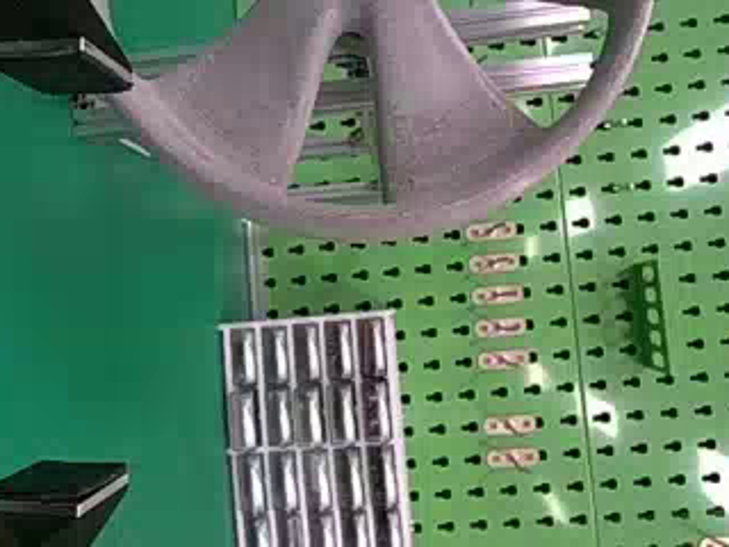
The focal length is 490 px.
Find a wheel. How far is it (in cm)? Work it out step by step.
Pixel: (219, 115)
Edge pixels: (128, 119), (602, 119)
Size in pixels = 602 - 128 = 474 px
Actual size: about 21.9 cm
Distance from the camera = focal length * actual size / size in pixels = 490 * 21.9 / 474 = 22.6 cm
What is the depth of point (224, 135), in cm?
24.6
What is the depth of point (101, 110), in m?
0.39
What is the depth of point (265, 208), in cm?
22.8
